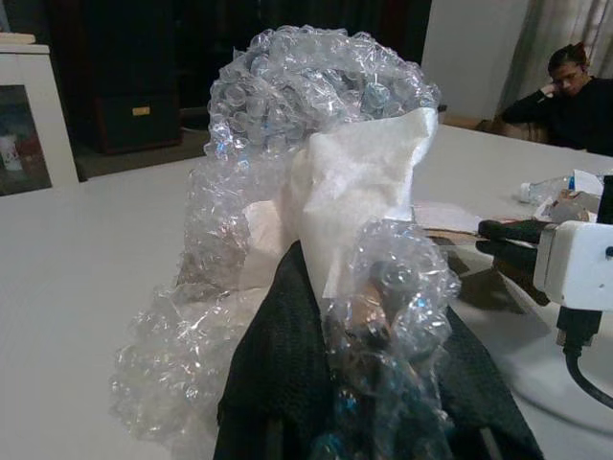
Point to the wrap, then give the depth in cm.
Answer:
(315, 172), 8.9 cm

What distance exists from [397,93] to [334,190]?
0.05 metres

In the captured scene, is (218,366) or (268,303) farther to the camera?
(218,366)

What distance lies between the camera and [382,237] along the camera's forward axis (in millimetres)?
65

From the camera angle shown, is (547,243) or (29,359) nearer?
(547,243)

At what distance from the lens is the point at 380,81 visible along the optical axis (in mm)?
112

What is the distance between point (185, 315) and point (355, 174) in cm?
6.9

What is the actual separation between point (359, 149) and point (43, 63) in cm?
100.5

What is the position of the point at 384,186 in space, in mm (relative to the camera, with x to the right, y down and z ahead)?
(15, -8, 77)

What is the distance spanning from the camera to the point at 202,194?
0.13 metres

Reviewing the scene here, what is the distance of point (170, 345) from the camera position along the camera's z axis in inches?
4.36

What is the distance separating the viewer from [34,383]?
0.824 ft

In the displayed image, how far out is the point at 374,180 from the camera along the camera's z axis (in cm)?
8.0

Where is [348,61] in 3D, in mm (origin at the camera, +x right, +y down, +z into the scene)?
(12, -49, 115)

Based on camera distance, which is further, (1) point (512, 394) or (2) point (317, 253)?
(1) point (512, 394)

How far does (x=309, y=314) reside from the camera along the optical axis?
64 millimetres

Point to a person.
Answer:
(569, 81)

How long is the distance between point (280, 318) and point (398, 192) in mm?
33

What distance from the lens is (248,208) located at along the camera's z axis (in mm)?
122
